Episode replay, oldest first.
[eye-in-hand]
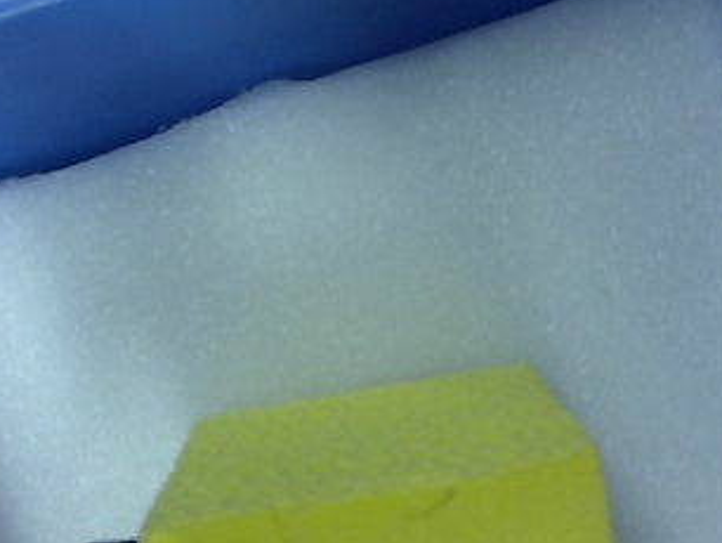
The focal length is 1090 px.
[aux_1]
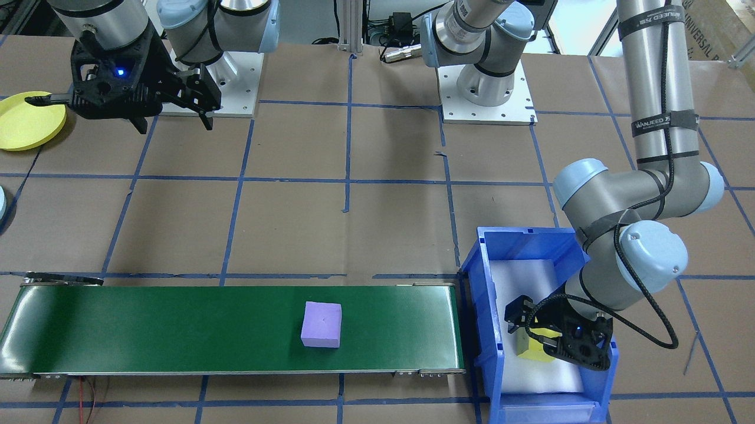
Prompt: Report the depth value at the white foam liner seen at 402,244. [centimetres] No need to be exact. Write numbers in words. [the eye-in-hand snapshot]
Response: Twenty centimetres.

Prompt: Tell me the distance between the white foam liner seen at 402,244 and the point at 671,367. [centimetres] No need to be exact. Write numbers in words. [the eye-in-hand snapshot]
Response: Five centimetres.

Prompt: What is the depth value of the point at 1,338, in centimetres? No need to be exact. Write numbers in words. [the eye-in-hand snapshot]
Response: Twenty centimetres.

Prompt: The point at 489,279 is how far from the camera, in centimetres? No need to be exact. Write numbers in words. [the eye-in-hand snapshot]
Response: Twenty centimetres.

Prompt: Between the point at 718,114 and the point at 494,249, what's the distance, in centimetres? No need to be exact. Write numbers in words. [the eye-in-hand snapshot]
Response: Five centimetres.

